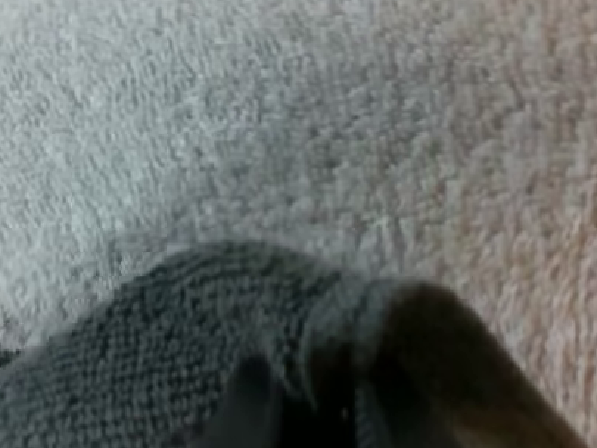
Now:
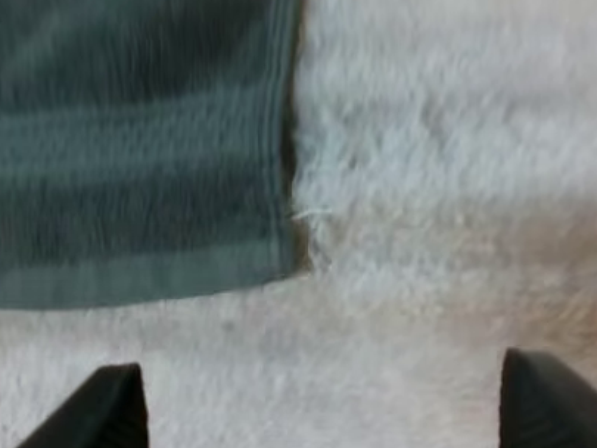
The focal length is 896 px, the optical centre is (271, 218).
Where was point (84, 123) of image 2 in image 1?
out of view
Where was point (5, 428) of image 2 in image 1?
out of view
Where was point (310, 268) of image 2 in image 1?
out of view
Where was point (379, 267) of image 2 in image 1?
out of view
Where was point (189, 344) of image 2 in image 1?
out of view
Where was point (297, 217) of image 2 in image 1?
out of view
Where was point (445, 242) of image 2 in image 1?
out of view
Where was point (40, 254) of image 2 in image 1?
out of view
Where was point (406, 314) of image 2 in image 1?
out of view
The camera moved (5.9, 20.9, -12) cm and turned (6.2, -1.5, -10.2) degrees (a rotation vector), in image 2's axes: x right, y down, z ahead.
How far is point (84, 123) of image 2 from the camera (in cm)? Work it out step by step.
Same point in image 1: out of view, so can't triangulate
Depth: about 32.2 cm
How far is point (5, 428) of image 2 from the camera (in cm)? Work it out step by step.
Same point in image 1: out of view, so can't triangulate
Depth: about 33.1 cm
